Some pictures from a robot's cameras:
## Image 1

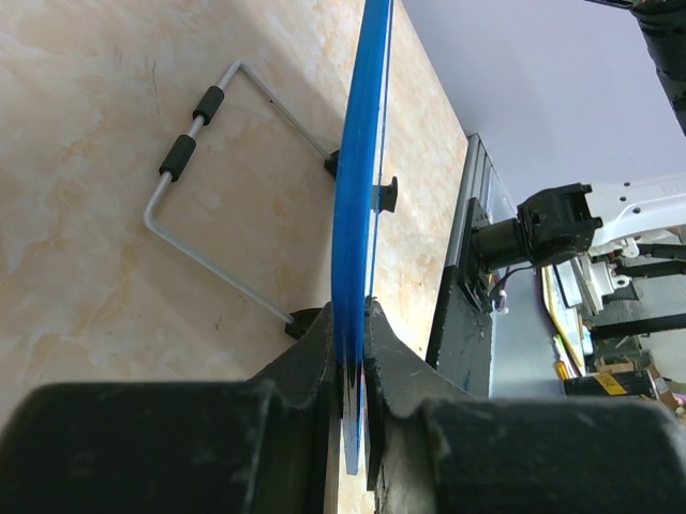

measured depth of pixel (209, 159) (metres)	0.24
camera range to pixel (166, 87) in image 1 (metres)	0.23
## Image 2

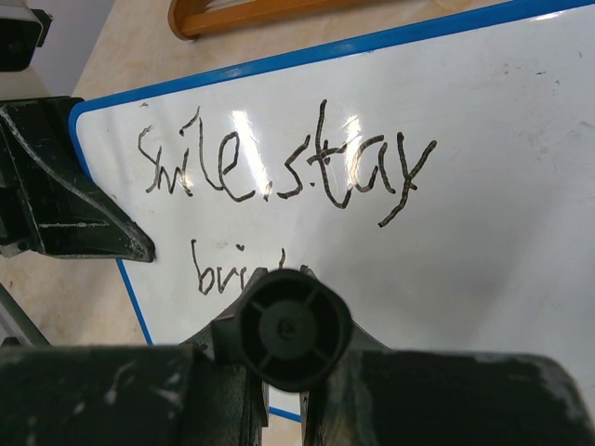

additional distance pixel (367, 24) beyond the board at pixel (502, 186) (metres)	0.19
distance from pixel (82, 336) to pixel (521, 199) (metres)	0.46
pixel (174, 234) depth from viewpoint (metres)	0.22
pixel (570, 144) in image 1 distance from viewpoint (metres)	0.75
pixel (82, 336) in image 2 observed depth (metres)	0.42
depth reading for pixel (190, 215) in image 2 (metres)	0.21
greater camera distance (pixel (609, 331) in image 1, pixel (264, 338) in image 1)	pixel (609, 331) in image 1
